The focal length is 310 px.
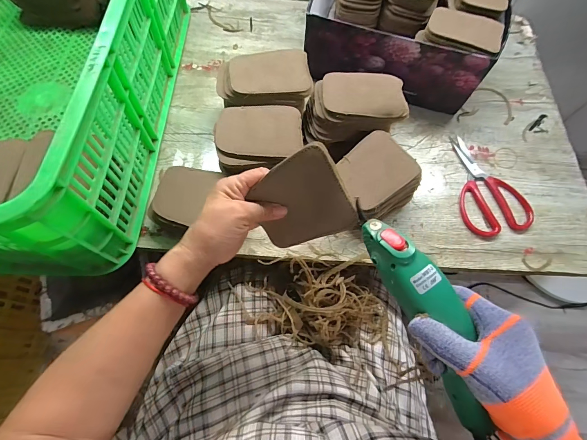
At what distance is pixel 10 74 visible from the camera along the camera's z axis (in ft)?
1.84

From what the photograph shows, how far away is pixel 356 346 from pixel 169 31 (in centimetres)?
62.6

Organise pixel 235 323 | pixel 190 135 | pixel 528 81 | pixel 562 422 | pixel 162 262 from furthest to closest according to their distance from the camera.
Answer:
pixel 528 81 → pixel 190 135 → pixel 235 323 → pixel 162 262 → pixel 562 422

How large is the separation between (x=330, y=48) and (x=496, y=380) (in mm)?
527

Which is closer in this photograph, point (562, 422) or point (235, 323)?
point (562, 422)

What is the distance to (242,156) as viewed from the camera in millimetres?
436

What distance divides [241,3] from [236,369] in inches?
29.58

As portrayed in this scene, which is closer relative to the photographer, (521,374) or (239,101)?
(521,374)

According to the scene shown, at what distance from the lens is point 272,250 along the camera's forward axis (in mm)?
453

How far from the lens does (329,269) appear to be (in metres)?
0.46

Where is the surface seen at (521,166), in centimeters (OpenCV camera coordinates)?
(40.9, -9.6, 54.8)

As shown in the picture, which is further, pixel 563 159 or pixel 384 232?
pixel 563 159

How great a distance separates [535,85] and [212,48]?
2.190 feet

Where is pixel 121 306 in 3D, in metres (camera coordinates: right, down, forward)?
(-0.160, 0.081, 0.284)

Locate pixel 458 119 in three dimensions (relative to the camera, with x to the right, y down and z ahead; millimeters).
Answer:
(314, -191, 581)

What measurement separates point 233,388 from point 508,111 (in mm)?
687

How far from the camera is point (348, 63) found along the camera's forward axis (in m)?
0.54

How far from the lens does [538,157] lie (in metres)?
0.56

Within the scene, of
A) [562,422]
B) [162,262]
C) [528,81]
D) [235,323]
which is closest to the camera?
[562,422]

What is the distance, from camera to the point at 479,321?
9.86 inches

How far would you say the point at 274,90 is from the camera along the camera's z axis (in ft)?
1.51

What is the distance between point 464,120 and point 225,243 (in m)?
0.53

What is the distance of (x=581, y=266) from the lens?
461mm
